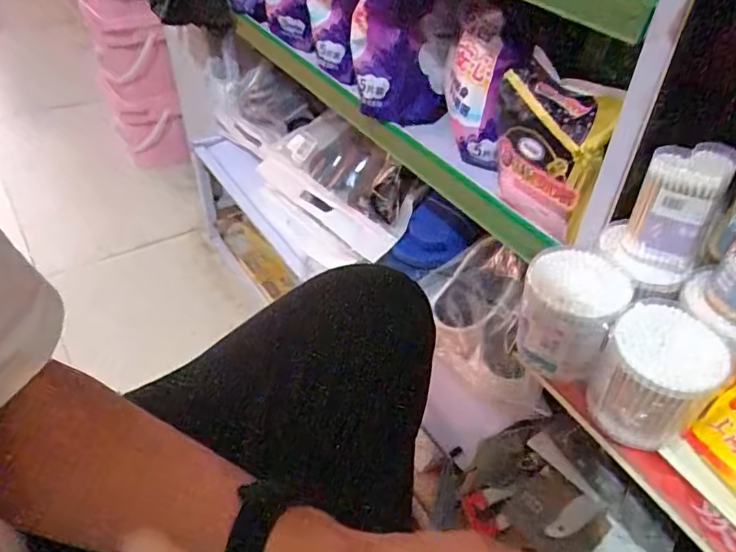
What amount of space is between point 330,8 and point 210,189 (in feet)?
2.22

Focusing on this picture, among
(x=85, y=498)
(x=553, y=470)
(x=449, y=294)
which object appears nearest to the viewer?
(x=85, y=498)

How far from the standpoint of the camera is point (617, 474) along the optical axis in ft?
1.76

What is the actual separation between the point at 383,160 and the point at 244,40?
450 mm

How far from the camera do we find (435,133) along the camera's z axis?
0.66 m

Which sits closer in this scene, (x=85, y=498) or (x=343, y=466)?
(x=85, y=498)

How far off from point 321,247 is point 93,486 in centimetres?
65.3

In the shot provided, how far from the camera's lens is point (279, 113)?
1.00 metres

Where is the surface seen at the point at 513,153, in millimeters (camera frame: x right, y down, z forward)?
(142, -120, 519)

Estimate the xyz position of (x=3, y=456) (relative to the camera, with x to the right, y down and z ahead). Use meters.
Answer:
(-0.193, 0.096, 0.301)

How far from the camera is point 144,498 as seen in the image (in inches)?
12.20

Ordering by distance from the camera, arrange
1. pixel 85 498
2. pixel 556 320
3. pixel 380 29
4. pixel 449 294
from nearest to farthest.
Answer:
pixel 85 498 → pixel 556 320 → pixel 380 29 → pixel 449 294

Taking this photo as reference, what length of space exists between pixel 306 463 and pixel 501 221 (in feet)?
1.00

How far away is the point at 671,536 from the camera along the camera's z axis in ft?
1.70

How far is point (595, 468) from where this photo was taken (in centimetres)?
53.5

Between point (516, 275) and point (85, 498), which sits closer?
point (85, 498)

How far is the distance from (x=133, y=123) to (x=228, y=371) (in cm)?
124.3

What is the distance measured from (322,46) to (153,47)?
0.84 metres

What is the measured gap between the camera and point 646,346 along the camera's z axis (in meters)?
0.33

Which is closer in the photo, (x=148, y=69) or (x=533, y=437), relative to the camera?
(x=533, y=437)

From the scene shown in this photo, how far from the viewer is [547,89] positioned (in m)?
0.48

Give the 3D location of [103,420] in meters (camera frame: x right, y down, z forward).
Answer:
(-0.156, 0.086, 0.333)

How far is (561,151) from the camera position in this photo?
0.45 m
